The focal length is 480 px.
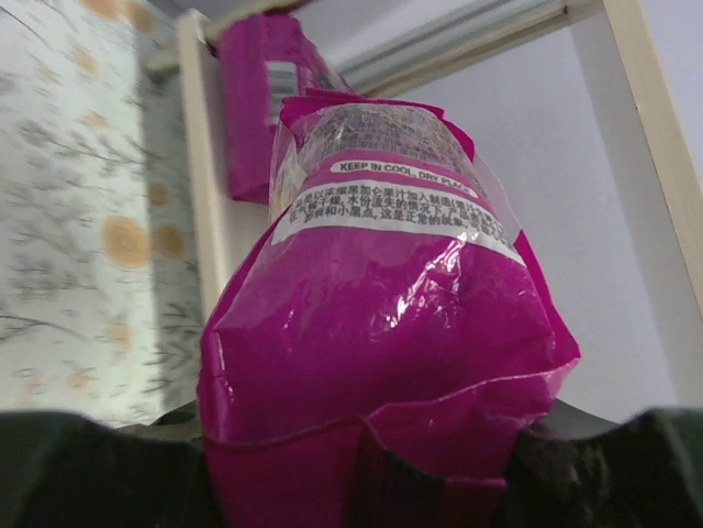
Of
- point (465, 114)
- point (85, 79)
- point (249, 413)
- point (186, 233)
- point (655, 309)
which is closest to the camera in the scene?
point (249, 413)

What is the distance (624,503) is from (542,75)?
591mm

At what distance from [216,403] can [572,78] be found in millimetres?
578

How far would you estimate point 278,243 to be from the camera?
0.268 ft

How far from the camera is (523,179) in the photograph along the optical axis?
54.2cm

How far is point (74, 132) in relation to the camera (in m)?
0.339

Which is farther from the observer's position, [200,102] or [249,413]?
[200,102]

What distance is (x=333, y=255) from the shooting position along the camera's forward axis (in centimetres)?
7.6

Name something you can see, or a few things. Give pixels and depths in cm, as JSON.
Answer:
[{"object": "held magenta grape bag", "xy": [383, 319], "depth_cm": 7.0}]

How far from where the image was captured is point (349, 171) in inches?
3.56

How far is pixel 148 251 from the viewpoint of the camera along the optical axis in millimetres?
370

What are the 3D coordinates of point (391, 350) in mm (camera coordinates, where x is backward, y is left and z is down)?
(-70, -6, 13)

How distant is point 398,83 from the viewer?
0.536 m

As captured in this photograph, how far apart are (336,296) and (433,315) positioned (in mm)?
15

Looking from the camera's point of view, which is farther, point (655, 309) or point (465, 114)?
point (465, 114)

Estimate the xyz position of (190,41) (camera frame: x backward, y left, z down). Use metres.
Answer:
(-0.376, 0.124, -0.172)

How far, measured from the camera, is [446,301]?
0.075 m

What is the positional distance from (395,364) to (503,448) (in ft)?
0.062
